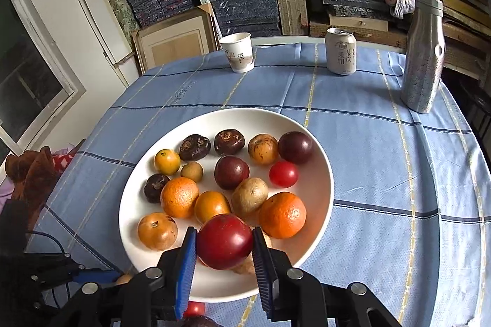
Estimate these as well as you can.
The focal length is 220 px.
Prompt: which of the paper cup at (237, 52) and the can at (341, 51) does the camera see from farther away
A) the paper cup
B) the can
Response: A)

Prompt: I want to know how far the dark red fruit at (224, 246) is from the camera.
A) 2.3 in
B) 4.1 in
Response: B)

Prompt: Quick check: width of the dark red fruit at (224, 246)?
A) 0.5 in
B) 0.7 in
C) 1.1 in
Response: C)

